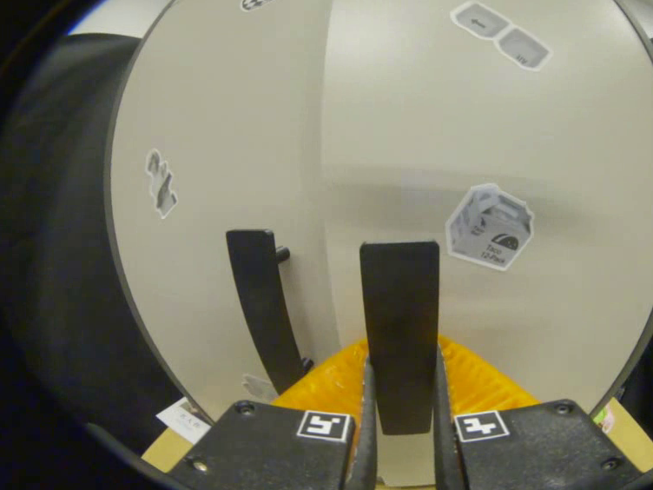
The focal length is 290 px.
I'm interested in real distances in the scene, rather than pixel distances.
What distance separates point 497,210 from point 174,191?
0.213m

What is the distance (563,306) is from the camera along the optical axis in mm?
117

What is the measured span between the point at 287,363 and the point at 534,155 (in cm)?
19.0

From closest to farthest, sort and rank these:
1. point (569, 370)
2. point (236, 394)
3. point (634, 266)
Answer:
point (634, 266), point (569, 370), point (236, 394)

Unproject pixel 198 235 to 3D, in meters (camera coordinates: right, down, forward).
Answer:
(-0.094, -0.006, 0.186)

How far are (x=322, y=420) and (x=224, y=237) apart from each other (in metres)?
0.142

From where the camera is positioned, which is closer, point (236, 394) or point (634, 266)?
point (634, 266)

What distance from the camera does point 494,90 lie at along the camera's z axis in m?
0.100

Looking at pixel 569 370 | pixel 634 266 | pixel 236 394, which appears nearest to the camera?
pixel 634 266

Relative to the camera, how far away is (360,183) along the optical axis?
0.137 metres

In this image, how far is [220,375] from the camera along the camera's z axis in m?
0.231

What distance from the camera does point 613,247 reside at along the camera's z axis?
0.097 m

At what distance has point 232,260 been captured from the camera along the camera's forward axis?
0.463ft

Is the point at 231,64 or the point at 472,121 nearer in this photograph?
the point at 472,121

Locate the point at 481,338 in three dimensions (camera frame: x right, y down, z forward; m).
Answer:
(0.089, 0.066, 0.140)

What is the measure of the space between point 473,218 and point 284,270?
115 mm

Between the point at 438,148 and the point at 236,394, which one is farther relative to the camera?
the point at 236,394

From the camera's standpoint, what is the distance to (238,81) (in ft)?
0.491

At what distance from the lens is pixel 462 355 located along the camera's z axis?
109mm

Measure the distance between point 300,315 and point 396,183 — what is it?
11.1 cm

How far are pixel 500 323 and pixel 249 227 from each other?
165mm

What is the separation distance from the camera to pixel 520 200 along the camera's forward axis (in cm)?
11.2

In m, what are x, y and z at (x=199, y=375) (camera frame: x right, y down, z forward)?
(-0.147, 0.153, 0.244)
